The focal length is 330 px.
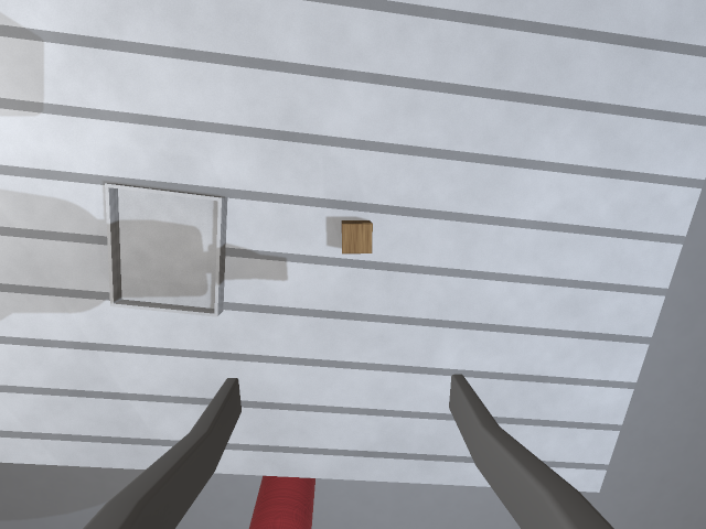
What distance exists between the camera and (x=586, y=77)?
250 mm

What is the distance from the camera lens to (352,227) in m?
0.25

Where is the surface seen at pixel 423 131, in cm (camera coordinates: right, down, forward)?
(5.4, -10.3, 25.5)

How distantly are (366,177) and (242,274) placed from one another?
13.0 cm

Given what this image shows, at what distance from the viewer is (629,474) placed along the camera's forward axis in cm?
112.1

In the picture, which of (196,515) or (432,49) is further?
(196,515)

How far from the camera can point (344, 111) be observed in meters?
0.25

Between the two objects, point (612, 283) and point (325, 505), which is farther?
point (325, 505)

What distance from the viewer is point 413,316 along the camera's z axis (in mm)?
290

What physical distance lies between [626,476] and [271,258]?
4.918 ft

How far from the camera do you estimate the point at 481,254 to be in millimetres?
279

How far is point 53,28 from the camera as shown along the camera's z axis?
0.750 feet

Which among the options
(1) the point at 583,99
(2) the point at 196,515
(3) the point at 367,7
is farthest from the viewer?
(2) the point at 196,515

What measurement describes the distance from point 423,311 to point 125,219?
253 millimetres

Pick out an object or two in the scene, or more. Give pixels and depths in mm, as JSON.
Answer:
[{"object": "tray", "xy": [166, 249], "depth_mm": 264}, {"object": "block", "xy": [356, 237], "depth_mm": 248}]

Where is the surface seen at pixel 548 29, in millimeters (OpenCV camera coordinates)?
(144, -173, 242)

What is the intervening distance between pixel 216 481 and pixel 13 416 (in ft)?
3.13

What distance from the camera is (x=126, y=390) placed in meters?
0.29
